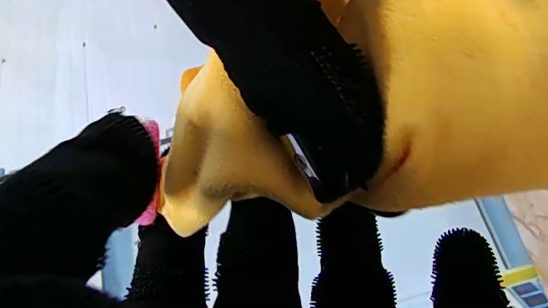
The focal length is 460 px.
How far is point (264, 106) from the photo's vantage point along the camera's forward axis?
0.08 m

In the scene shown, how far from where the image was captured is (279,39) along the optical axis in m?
0.07

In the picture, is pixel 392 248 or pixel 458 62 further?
pixel 392 248

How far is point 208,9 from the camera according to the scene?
76 millimetres

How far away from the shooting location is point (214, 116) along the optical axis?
0.305 ft

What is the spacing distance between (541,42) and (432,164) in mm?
27

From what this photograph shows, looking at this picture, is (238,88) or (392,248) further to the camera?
(392,248)

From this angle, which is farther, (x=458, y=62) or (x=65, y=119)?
(x=65, y=119)

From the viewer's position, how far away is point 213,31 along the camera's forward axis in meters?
0.08

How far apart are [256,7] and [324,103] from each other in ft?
0.07

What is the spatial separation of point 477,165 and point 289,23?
0.04m

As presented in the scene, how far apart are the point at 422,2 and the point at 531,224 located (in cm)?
41.6

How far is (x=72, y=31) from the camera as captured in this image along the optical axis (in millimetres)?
602

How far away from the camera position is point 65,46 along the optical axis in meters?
0.59

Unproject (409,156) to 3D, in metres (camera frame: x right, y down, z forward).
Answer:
(0.024, 0.000, 0.080)

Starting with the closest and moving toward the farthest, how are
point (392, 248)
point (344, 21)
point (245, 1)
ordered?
1. point (245, 1)
2. point (344, 21)
3. point (392, 248)

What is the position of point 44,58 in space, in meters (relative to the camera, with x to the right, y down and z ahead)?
(-0.302, -0.126, 0.581)

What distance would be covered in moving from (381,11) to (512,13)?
0.02 m

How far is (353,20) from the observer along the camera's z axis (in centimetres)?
9.3

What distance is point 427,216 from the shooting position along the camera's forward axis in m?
0.48

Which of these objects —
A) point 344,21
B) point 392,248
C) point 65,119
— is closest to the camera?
point 344,21

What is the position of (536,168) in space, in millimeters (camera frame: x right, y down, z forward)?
(46, 2, 82)
